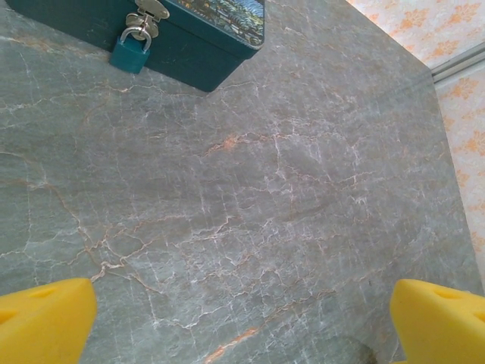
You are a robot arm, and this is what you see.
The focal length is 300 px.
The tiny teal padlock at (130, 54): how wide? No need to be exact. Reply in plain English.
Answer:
2 cm wide.
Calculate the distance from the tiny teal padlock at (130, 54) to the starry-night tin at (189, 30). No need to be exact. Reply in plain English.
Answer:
Roughly 5 cm in a straight line.
